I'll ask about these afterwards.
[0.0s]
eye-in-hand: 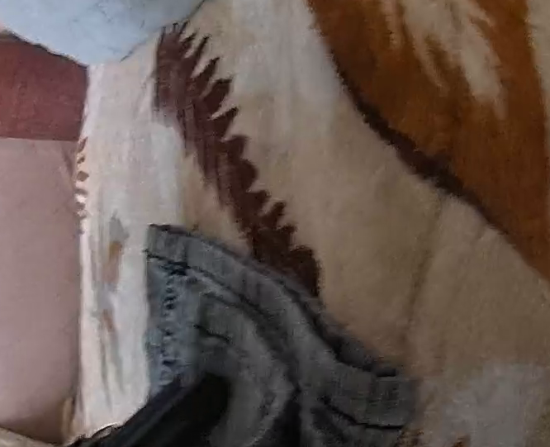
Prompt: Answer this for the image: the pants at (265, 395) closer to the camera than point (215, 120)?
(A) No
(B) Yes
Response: (B)

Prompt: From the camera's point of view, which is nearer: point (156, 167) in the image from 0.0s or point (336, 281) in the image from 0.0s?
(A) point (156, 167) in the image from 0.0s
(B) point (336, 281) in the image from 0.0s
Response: (B)

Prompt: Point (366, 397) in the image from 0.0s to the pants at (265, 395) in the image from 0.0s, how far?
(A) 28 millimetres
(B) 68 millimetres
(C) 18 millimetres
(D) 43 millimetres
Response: (D)

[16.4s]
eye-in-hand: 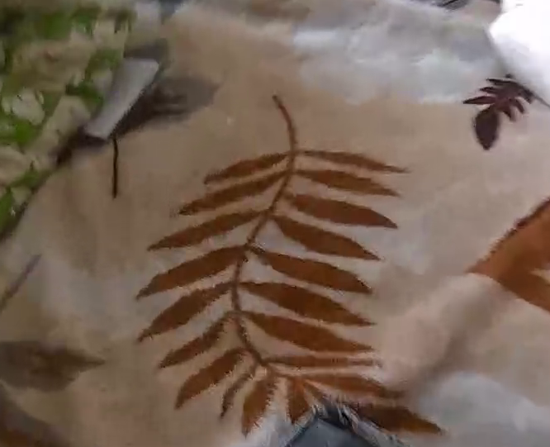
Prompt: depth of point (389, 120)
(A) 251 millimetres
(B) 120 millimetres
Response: (A)

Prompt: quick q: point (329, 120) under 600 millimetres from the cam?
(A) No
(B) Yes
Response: (B)

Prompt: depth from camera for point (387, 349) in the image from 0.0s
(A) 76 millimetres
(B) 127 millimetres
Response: (B)

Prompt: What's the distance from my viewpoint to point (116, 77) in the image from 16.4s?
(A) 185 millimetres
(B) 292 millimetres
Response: (B)

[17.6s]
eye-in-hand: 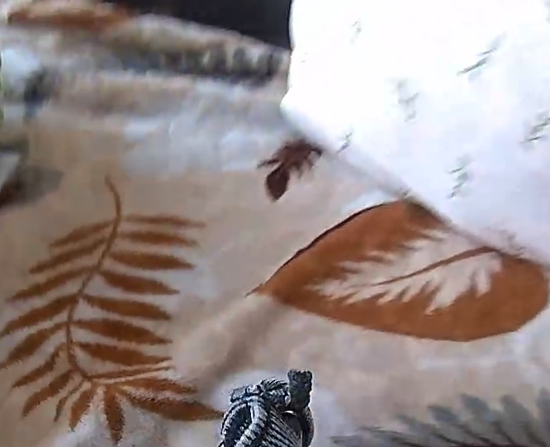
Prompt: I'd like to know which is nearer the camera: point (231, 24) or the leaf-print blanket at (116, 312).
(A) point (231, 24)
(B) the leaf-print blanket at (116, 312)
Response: (B)

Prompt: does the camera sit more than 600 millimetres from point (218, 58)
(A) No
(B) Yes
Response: (A)

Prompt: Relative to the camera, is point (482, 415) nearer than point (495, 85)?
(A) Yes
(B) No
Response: (A)

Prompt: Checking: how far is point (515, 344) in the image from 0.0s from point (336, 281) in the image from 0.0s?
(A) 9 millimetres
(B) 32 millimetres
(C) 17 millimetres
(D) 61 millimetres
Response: (D)

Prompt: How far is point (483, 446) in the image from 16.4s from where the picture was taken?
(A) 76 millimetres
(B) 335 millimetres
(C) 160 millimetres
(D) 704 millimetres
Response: (C)

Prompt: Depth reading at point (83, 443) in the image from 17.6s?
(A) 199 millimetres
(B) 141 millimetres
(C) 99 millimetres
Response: (A)

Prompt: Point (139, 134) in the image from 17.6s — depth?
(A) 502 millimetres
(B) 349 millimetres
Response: (B)

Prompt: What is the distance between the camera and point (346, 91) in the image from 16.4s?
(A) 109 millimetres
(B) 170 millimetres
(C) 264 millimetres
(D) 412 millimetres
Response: (C)

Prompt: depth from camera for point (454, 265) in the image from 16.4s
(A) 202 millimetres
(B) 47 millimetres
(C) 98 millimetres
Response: (A)

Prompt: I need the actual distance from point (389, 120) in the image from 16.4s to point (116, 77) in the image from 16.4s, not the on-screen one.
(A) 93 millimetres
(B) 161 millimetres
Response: (B)

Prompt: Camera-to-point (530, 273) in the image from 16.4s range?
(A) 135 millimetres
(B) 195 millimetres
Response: (B)

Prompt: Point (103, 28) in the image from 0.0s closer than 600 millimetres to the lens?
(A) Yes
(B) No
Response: (A)

